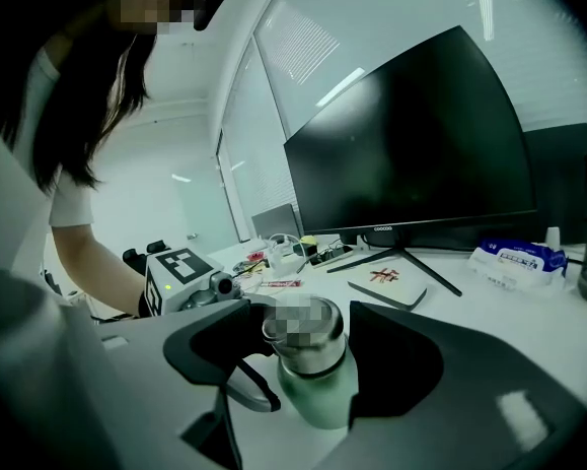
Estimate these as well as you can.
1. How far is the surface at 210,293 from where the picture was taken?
Around 15 cm
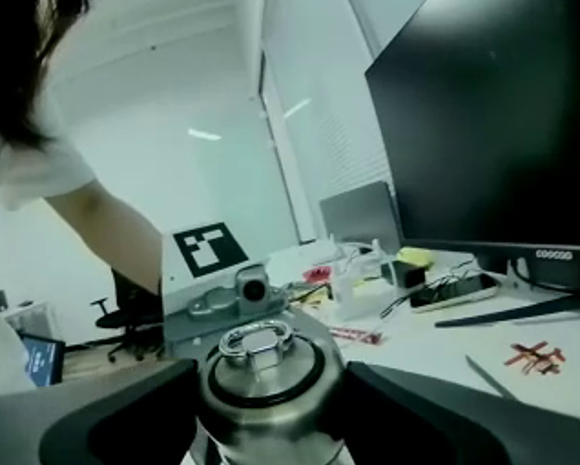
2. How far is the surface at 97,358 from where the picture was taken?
Around 242 cm
